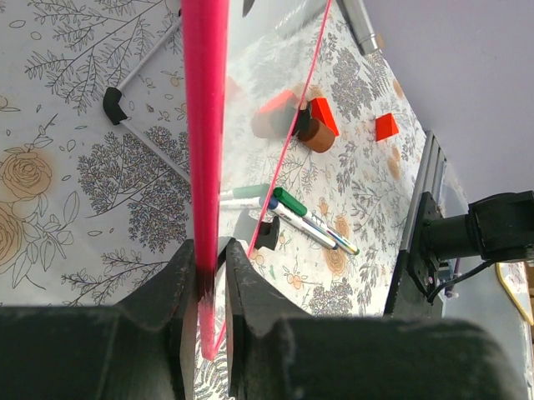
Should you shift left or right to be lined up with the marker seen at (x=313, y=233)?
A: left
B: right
B

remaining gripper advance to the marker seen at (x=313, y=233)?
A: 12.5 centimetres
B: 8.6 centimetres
A

